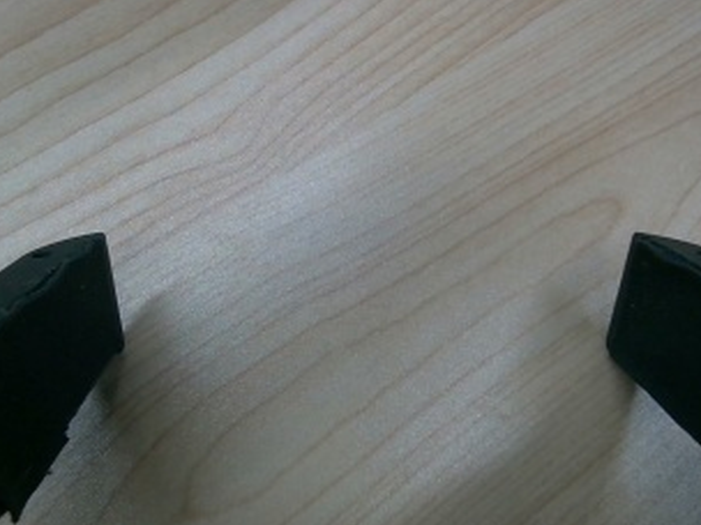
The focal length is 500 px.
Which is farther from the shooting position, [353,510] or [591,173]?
[591,173]

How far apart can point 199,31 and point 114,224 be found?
5.6 cm

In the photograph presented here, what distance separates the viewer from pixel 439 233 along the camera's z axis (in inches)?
4.23

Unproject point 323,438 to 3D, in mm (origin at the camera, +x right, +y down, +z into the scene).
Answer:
(-5, 32, 90)

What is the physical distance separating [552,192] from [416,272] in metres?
0.037

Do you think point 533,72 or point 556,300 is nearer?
point 556,300

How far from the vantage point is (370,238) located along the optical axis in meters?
0.106

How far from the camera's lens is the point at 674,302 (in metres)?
0.076

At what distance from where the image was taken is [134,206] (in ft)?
0.348

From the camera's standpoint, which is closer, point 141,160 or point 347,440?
point 347,440

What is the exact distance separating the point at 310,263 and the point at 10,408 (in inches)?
2.30

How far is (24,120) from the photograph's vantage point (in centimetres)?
11.3

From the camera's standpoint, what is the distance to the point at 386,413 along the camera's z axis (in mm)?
92

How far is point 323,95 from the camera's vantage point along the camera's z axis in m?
0.120

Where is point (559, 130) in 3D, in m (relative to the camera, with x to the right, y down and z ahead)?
(0.049, -0.031, 0.119)

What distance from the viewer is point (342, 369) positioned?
0.312 ft

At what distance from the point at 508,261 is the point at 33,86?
117mm

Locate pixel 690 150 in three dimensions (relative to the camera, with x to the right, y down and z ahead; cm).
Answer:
(7.9, -2.6, 11.9)

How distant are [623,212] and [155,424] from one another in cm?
10.6

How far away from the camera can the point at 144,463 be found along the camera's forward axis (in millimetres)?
87
